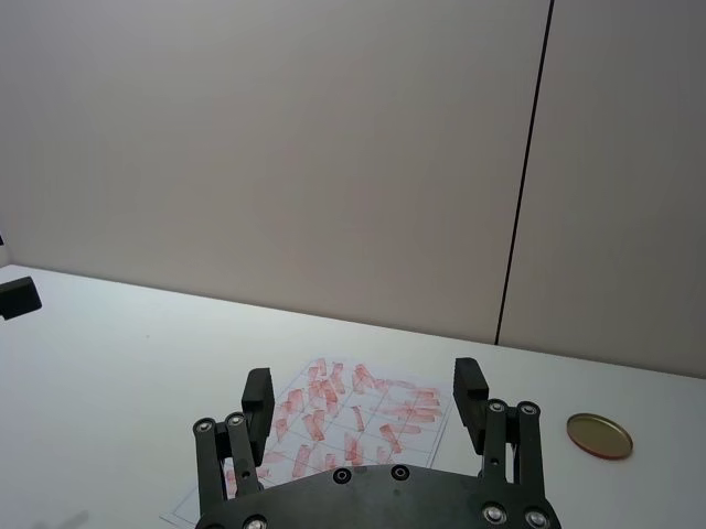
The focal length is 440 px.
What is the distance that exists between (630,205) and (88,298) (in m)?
0.863

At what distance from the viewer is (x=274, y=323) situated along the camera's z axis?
0.699m

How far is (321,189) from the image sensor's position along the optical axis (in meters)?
0.648

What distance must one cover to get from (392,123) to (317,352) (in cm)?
33.5

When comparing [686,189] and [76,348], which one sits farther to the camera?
[76,348]

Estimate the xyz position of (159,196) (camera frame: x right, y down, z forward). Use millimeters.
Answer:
(-328, -116, 741)

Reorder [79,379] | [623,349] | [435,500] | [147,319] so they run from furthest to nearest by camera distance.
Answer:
[147,319], [623,349], [79,379], [435,500]

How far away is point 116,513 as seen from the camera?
0.387m

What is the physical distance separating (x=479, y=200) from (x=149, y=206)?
21.72 inches

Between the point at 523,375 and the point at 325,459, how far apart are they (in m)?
0.296

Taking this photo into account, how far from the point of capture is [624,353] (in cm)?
60.8

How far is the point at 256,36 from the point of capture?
23.33 inches

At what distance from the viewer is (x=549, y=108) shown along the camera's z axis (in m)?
0.522

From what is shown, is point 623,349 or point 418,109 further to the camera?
point 623,349

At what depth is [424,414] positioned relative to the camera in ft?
1.671

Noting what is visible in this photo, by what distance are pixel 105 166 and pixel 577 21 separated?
0.740 metres

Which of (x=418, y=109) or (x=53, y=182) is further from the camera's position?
(x=53, y=182)

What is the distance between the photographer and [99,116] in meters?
0.715

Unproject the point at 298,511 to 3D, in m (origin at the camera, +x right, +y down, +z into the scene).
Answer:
(-0.012, 0.055, 0.096)

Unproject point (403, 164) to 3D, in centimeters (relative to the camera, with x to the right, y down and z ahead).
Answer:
(7.2, -13.8, 59.9)

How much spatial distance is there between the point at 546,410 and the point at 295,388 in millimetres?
308

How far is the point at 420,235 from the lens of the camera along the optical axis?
630 millimetres

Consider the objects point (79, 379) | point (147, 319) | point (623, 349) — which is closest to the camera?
point (79, 379)
